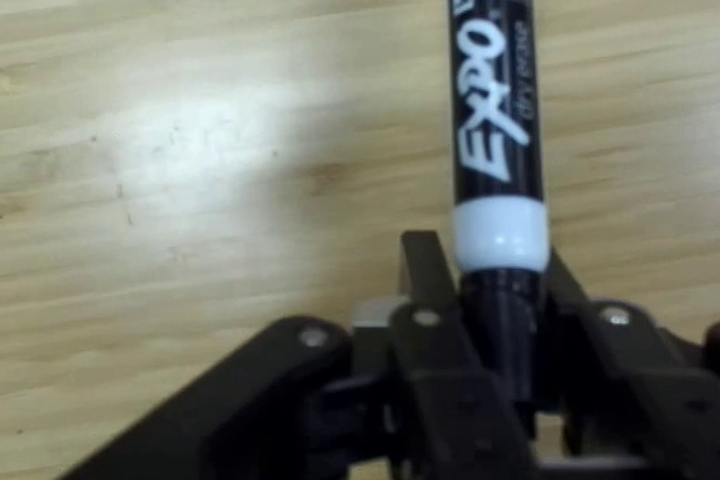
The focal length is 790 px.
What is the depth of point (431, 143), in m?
0.21
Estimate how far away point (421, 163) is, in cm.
20.7
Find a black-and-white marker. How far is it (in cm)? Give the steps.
Location: (502, 241)
Endpoints: (451, 56), (534, 52)
Apparent size = sqrt((534 - 451)^2 + (56 - 52)^2) = 83 px
Actual size ≈ 1.6 cm
Distance = focal length * actual size / apparent size = 790 * 1.6 / 83 = 15.2 cm
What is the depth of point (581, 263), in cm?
20.7
